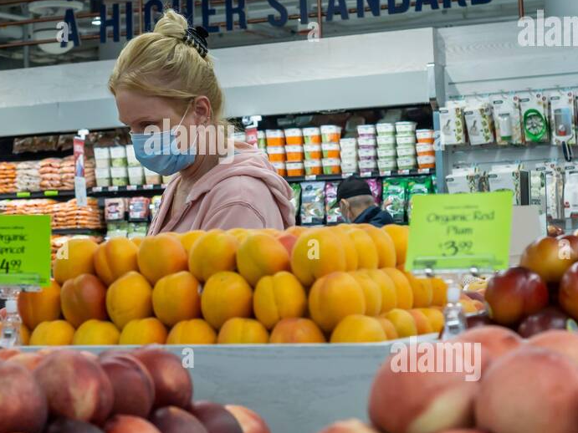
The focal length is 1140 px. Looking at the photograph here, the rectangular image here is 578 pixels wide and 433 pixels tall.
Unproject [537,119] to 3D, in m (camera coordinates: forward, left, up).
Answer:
(6.67, -1.41, 0.55)

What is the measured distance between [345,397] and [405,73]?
5.74 metres

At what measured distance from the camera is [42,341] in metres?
2.06

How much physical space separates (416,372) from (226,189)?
1736 mm

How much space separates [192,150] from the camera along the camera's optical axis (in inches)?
114

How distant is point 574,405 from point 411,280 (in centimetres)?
121

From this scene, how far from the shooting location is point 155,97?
2.83 m

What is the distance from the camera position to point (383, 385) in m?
1.05

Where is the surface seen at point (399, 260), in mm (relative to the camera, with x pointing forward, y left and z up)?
(2293, -217, -86)

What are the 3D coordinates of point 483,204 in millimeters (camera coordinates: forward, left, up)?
(1711, -285, 18)

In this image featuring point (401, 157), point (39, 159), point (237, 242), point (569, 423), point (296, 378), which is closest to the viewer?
point (569, 423)

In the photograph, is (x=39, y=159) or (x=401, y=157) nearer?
(x=401, y=157)

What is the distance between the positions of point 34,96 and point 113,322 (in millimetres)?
6762

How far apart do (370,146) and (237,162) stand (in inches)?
184

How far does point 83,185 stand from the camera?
8.30 meters

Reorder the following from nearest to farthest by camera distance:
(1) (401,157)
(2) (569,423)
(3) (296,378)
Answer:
(2) (569,423) < (3) (296,378) < (1) (401,157)

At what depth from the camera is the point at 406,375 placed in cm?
104

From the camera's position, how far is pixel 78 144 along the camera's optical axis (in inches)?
331

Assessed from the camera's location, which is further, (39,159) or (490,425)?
(39,159)

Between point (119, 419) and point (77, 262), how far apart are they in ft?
3.10

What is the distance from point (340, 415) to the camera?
1709 mm

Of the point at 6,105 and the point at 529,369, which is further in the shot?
the point at 6,105

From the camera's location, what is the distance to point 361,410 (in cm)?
167
